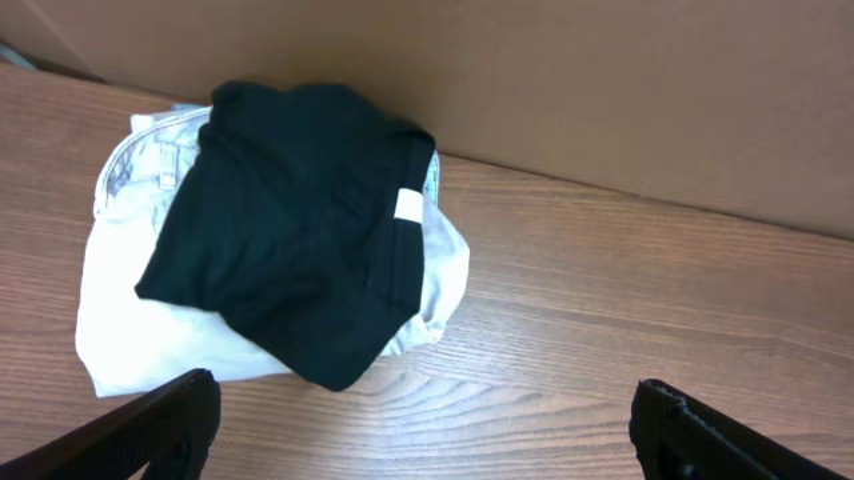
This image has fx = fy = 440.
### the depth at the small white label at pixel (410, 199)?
37.7 cm

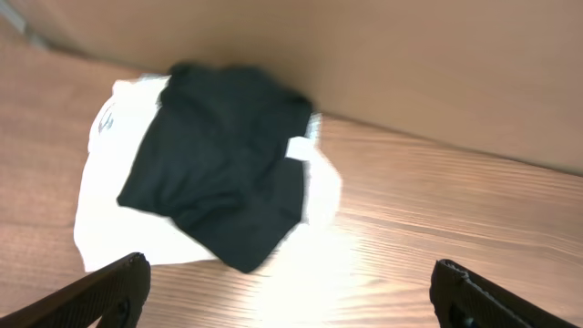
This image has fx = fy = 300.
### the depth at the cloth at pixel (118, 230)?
32.6 cm

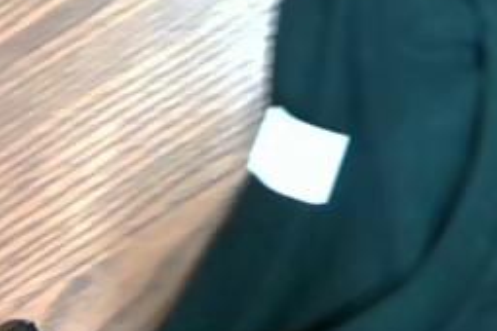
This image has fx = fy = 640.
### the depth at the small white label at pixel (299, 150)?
24.1 cm

